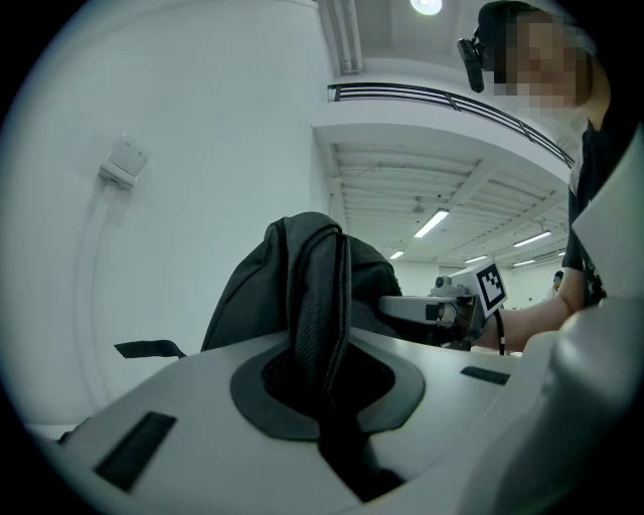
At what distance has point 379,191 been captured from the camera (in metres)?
2.319

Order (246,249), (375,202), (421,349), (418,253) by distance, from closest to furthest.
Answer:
(421,349) → (246,249) → (375,202) → (418,253)

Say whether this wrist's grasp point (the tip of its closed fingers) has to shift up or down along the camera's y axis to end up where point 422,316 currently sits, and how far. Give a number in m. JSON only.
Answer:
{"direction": "down", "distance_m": 0.023}

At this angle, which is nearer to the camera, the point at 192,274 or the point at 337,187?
the point at 192,274

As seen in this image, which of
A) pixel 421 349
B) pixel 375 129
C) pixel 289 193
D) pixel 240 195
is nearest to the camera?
pixel 421 349

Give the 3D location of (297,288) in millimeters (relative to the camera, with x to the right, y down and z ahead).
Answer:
(-15, 18, 86)

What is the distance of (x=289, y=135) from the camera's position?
2.489 feet

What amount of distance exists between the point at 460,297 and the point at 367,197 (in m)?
2.722

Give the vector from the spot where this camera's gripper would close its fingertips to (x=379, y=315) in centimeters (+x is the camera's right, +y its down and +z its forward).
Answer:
(7.0, 2.7, 8.4)

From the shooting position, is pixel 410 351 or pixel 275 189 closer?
pixel 410 351

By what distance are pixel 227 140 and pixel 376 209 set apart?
9.687 feet

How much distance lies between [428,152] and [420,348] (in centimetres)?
217.4

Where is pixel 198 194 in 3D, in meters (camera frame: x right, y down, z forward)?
(-0.337, -0.170, 0.328)

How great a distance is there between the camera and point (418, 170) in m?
1.682

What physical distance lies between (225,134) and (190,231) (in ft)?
1.094

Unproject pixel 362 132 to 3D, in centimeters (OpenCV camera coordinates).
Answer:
(35.7, -112.1, 111.2)

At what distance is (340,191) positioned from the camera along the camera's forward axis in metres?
2.417

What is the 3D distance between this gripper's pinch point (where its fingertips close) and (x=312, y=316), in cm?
4.0

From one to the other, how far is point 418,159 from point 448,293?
6.828ft

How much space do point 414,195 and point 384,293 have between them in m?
2.701

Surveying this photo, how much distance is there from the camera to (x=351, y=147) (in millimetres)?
1572

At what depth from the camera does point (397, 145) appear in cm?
140.0

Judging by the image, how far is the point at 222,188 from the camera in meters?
0.407

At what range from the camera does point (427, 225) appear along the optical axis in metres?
2.449

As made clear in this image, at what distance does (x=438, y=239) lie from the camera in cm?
372.3

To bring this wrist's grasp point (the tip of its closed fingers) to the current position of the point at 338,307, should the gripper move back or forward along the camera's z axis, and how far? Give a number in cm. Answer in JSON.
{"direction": "back", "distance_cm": 2.6}

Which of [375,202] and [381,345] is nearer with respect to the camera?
[381,345]
